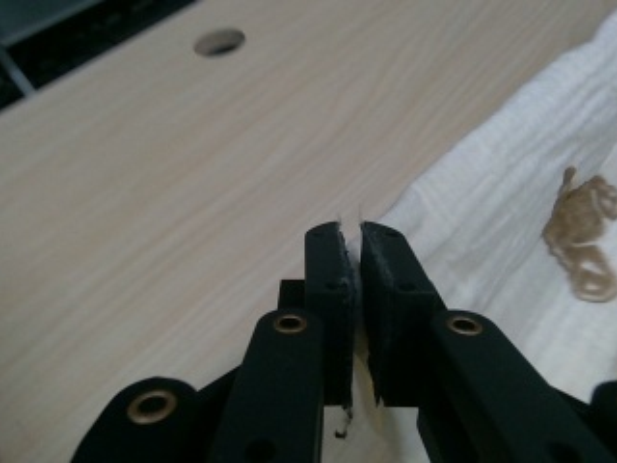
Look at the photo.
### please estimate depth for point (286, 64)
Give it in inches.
14.0 in.

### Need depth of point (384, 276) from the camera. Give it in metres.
0.080 m.

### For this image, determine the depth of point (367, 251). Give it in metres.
0.093 m.

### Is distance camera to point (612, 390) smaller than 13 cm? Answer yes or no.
Yes.

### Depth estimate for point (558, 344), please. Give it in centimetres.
18.6 cm.

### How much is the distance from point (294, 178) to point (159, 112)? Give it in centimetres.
13.9 cm.

